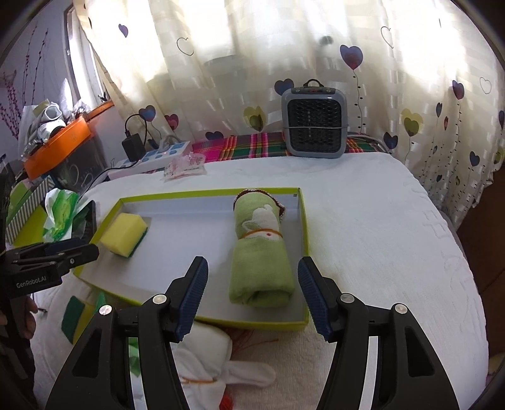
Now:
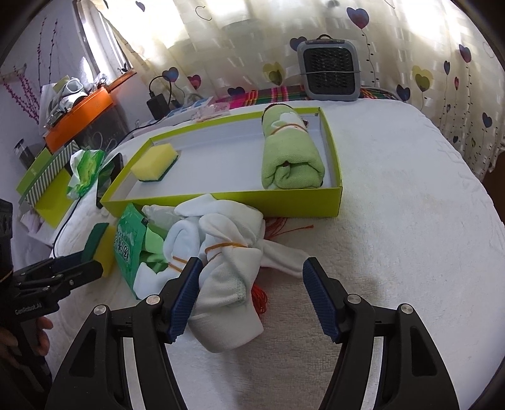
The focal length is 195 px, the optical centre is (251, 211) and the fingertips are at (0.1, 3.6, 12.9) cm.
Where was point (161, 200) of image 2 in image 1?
[130, 301]
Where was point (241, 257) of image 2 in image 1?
[206, 395]
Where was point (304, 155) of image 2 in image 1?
[274, 284]
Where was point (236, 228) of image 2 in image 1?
[202, 367]
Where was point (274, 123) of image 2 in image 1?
[245, 223]
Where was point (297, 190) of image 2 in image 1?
[264, 322]
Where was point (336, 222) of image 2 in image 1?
[302, 334]
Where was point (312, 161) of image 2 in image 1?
[283, 287]
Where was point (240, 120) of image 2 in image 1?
[212, 195]
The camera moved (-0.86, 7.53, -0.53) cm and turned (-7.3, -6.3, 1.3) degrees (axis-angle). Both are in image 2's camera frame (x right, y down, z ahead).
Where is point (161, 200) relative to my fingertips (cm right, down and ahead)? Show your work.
In image 1: (130, 301)
Lens distortion: too large to triangulate
Depth by eye ≈ 16.2 cm
Right of the camera ≈ -8.1 cm
Down from the camera ≈ -1.0 cm
From the fingertips = (right, down, depth) - fingertips = (-8.1, -1.0, 16.2) - (0.1, 3.6, 12.9) = (-8.2, -4.6, 3.3) cm
Is that point where the fingertips would close? no
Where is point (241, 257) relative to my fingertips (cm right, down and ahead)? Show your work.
In image 1: (206, 395)
Lens distortion: too large to triangulate
Depth by eye ≈ 9.6 cm
Right of the camera = (x - centre x) · depth / focal length = (241 - 251) · 9.6 / 195 = -0.5 cm
Down from the camera = (y - centre y) · depth / focal length = (257 - 211) · 9.6 / 195 = 2.3 cm
From the fingertips = (right, down, depth) - fingertips = (-0.5, 2.3, 9.6) - (0.1, 3.6, 12.9) = (-0.6, -1.3, -3.3) cm
Is that point where the fingertips would close? no
